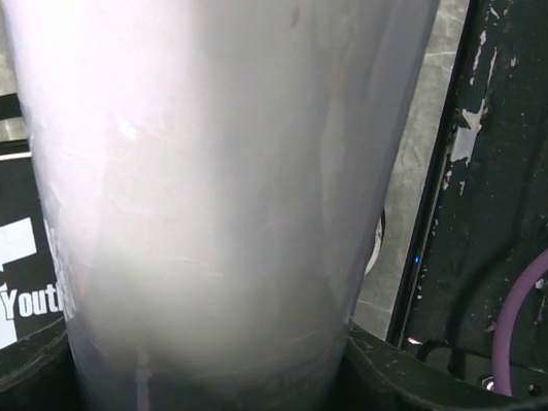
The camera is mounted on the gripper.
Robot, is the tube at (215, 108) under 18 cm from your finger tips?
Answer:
yes
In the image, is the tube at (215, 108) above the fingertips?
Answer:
yes
